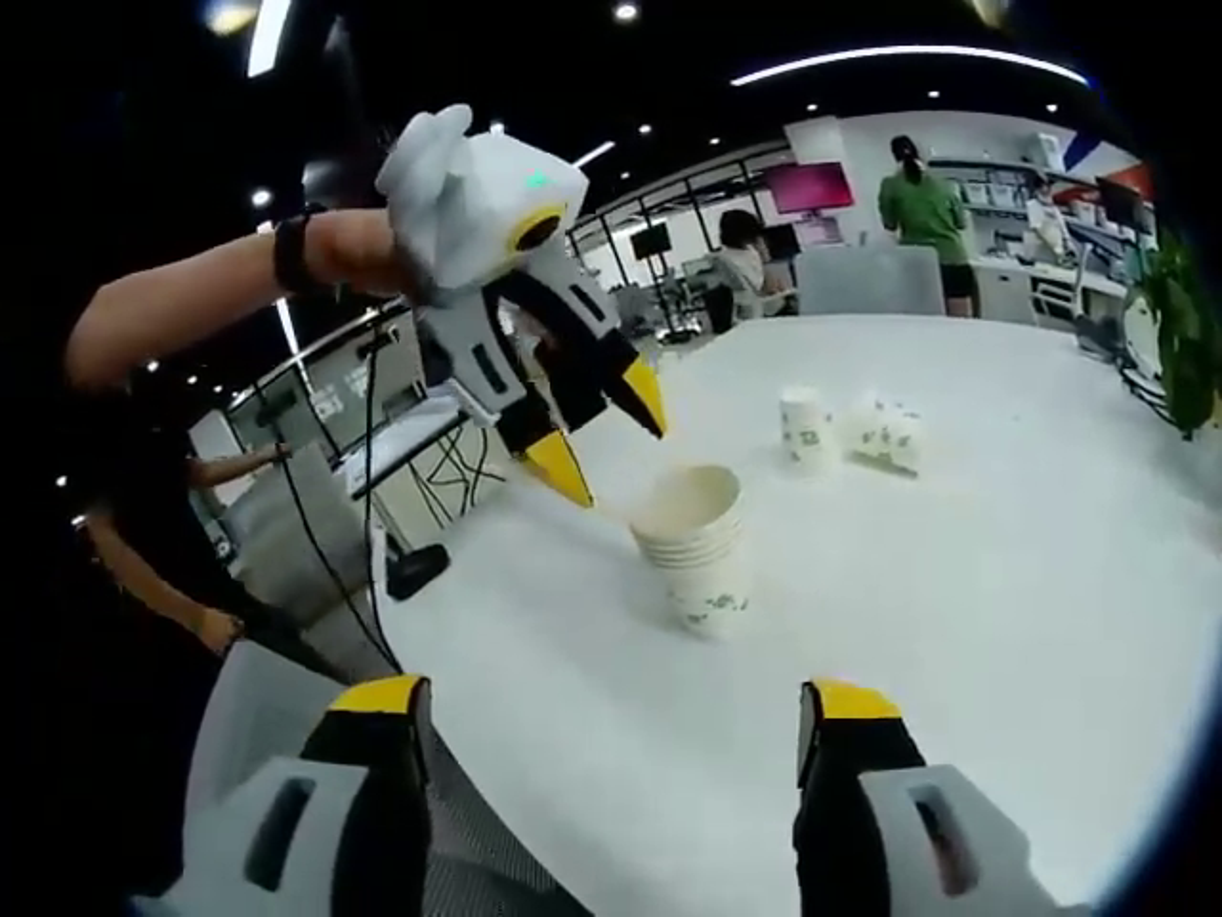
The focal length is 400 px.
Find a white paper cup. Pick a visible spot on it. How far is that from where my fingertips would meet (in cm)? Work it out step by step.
Where the fingertips would meet: pixel (647, 652), depth ≈ 12.8 cm
White paper cup: pixel (680, 533), depth ≈ 21.0 cm
Forward = object depth - fingertip depth = 21.0 - 12.8 = 8.2 cm
Right of the fingertips ≈ 2.4 cm
Down from the fingertips ≈ -3.2 cm
Distance = sqrt(forward^2 + right^2 + down^2) = sqrt(8.2^2 + 2.4^2 + (-3.2)^2) = 9.1 cm
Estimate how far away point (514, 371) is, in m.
0.185
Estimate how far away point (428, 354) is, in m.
0.172
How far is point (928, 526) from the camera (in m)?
0.262
